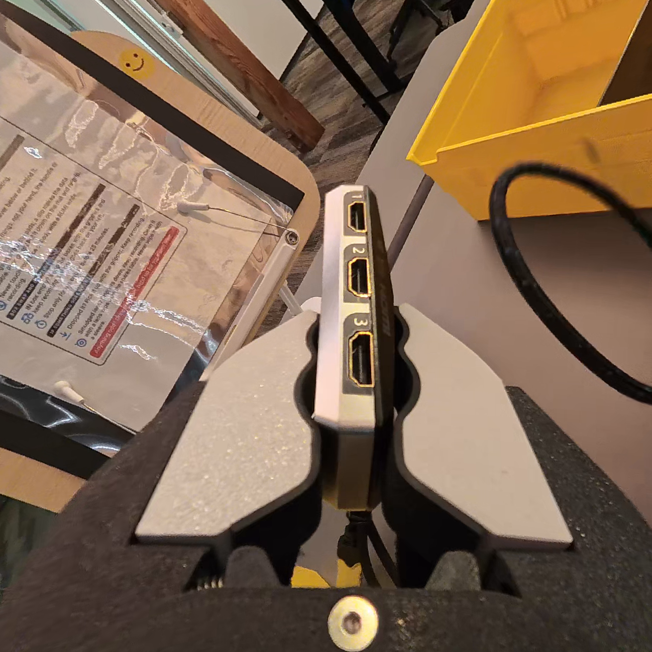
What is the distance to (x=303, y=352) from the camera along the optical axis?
0.344ft

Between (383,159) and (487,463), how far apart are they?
614mm

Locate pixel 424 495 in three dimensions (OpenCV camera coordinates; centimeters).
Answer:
(1.7, 2.9, 6.6)

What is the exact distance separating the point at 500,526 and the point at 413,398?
33 mm

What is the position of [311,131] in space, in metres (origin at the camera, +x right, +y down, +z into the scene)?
(-0.073, -1.407, 3.023)

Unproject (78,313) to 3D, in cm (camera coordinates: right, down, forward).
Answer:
(-18.1, -0.8, 31.9)

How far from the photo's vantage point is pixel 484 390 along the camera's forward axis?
0.09 meters

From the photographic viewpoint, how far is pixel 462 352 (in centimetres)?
10.2

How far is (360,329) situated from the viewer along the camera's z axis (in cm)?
9.6

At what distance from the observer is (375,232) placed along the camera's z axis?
0.396 ft

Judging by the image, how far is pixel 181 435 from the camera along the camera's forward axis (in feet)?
0.27

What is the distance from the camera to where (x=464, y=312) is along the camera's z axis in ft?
1.17

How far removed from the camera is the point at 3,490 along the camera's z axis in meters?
0.30

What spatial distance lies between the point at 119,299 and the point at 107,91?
0.16 meters

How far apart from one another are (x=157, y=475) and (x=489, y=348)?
296 mm

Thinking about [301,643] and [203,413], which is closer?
[301,643]

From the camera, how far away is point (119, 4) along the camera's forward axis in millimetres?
3904

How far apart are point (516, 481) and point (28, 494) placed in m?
0.35

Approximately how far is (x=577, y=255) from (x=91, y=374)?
38.3 cm

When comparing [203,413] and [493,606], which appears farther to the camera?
[203,413]
